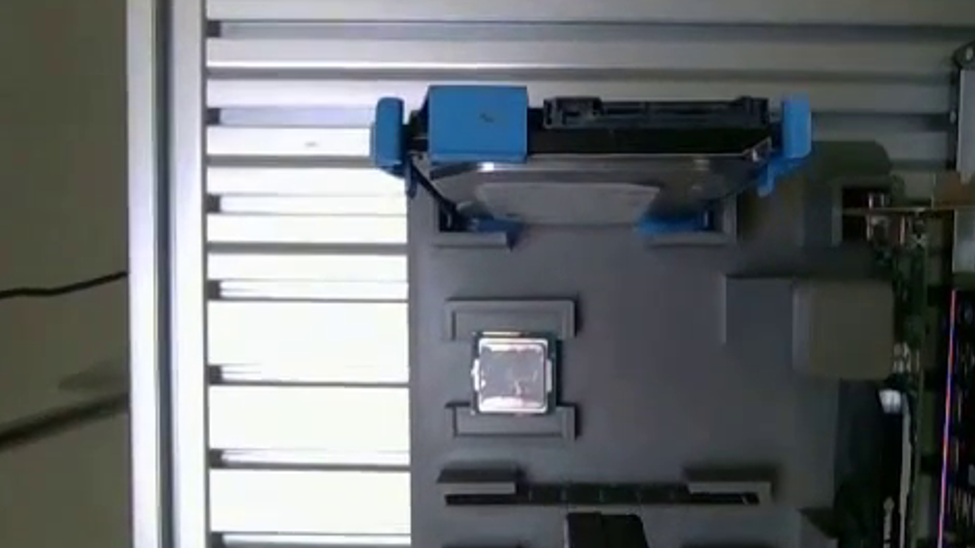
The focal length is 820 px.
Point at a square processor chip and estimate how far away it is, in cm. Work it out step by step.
Pixel: (513, 364)
Opposite edges: (471, 374), (552, 374)
Size in pixels = 552 - 471 = 81 px
Real size: about 3.5 cm
Distance from the camera = focal length * real size / size in pixels = 820 * 3.5 / 81 = 35.4 cm
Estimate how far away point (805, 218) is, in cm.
36.5
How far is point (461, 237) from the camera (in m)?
0.333
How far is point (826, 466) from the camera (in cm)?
37.1
